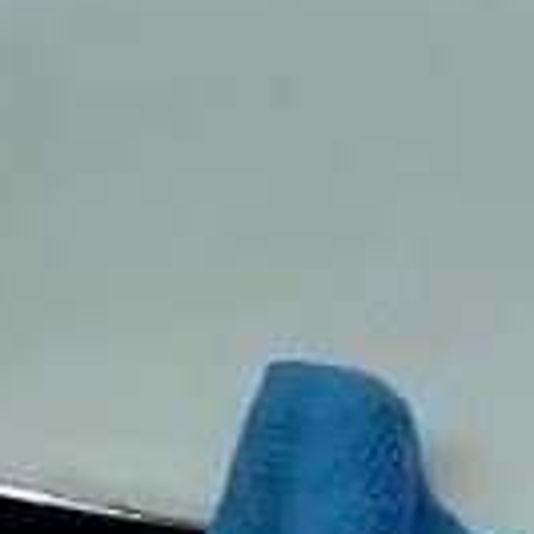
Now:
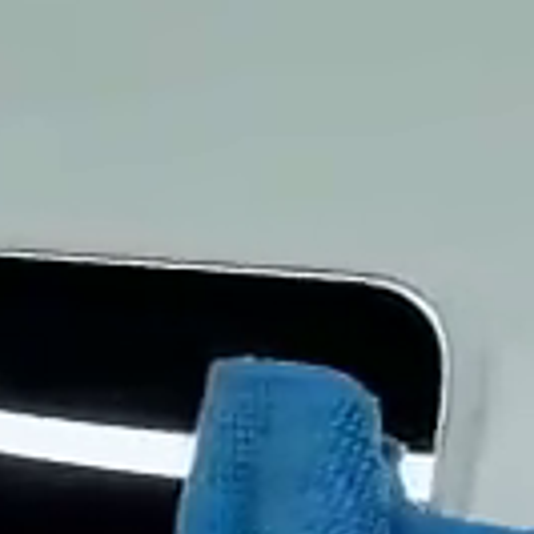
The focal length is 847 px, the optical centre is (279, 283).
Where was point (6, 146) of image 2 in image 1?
hidden
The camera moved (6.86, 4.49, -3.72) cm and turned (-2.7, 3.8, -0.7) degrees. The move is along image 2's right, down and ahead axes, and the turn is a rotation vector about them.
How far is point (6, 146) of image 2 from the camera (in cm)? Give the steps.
In image 1: hidden, so can't triangulate
Depth: about 17.9 cm
